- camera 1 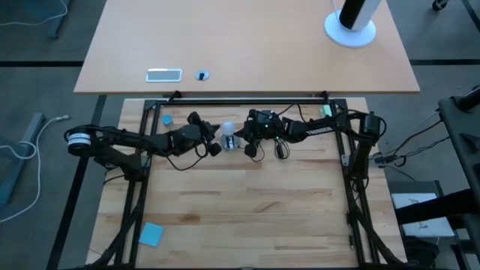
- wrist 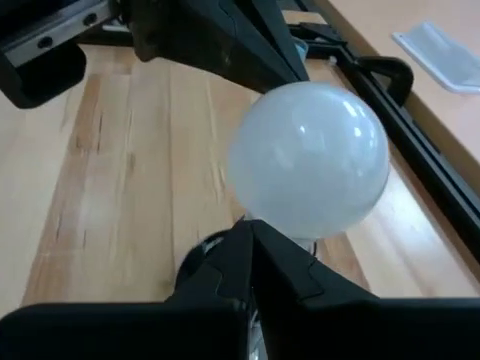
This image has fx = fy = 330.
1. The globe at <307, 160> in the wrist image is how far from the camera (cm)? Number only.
11.4
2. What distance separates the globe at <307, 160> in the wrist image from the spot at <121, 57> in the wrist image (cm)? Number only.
36.0
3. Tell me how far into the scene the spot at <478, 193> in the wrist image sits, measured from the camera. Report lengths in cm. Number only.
33.9
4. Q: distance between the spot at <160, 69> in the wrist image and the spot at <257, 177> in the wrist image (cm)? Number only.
32.0
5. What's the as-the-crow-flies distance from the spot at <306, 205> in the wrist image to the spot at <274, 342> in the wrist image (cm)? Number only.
5.2
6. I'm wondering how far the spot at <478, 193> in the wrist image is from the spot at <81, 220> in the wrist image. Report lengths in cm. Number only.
37.4
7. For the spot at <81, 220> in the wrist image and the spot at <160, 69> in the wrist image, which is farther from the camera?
spot at <160, 69> in the wrist image
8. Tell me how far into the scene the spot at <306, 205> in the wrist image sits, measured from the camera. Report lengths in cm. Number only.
11.9
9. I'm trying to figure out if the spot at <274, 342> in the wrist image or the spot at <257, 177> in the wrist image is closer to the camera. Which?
spot at <274, 342> in the wrist image
